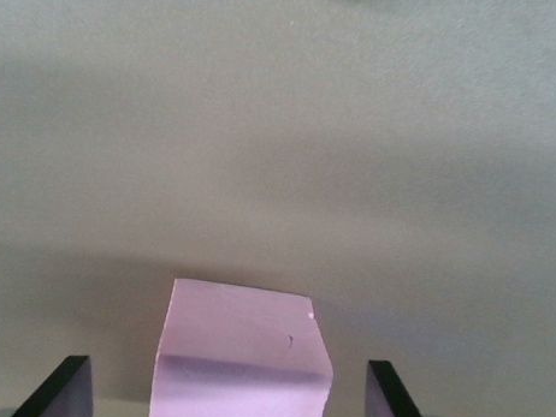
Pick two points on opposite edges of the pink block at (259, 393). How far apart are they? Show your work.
Real span ≈ 6.0 cm
Edge pixels: (153, 379), (325, 402)
Span in pixels = √((325 − 153)² + (402 − 379)²) = 174 px
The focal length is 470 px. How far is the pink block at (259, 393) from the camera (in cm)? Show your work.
Distance = focal length × real span ÷ span in pixels = 470 × 6.0 ÷ 174 = 16.2 cm
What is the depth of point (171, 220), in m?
0.204
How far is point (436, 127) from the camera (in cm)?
19.7
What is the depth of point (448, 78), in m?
0.191
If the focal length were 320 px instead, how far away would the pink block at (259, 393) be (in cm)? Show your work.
Distance = focal length × real span ÷ span in pixels = 320 × 6.0 ÷ 174 = 11.0 cm
